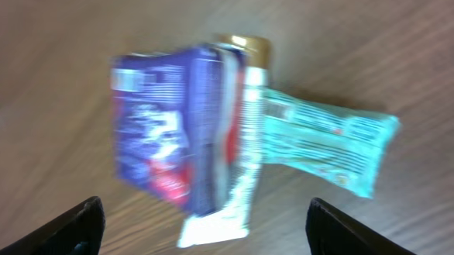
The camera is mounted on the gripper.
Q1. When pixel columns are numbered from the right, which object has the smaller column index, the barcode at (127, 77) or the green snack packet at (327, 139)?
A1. the green snack packet

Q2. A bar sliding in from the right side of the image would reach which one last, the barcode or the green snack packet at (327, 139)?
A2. the barcode

